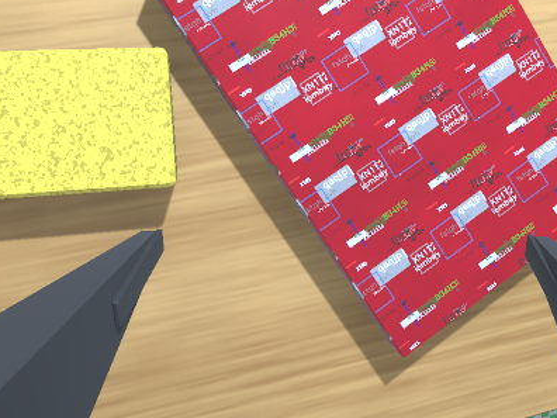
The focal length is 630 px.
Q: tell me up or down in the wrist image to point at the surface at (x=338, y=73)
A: Up.
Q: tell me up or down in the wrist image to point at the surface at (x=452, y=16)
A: Up.
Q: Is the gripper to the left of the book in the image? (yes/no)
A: Yes.
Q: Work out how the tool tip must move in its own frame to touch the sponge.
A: Left by 5.3 inches, up by 0.0 inches, forward by 4.4 inches.
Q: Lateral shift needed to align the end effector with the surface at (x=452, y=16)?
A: Right by 2.2 inches.
